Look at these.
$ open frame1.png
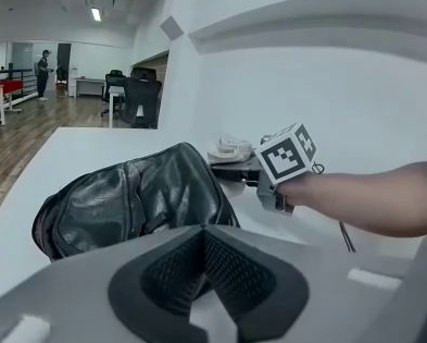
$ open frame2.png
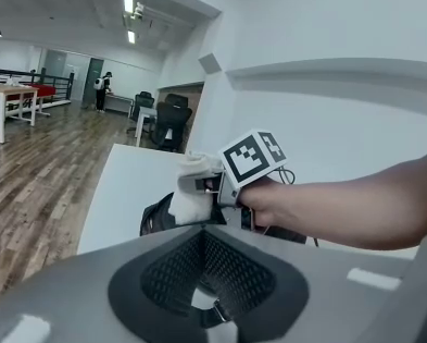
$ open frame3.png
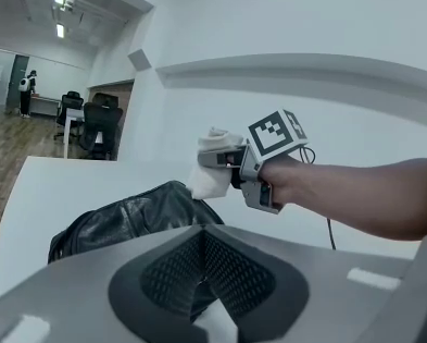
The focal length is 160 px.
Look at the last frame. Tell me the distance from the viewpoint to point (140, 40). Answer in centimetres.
118.1 cm
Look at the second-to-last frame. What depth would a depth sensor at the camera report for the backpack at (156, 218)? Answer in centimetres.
35.0 cm
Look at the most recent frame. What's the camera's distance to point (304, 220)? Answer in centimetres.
69.9 cm
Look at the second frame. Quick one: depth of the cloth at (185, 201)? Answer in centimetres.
32.3 cm
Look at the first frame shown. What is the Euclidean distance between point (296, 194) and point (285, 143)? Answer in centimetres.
9.6 cm
